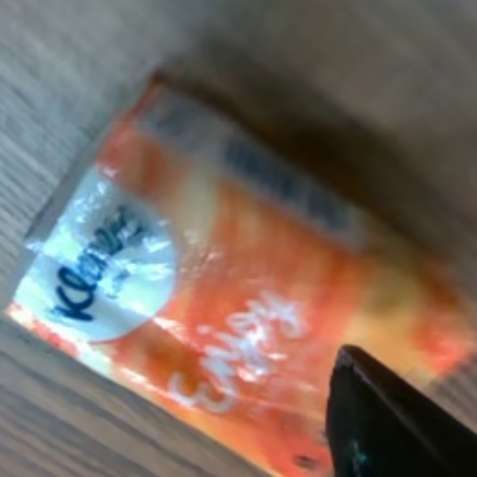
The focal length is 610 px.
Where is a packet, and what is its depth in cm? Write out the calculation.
Position in the image: (214, 272)
Edges: (168, 410), (320, 187)
Size in pixels = sqrt((320 - 168)^2 + (410 - 187)^2) = 270 px
Real size: about 4.9 cm
Depth = focal length * real size / size in pixels = 610 * 4.9 / 270 = 11.1 cm
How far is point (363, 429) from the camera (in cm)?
7.8
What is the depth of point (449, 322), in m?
0.105
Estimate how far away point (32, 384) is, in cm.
16.5
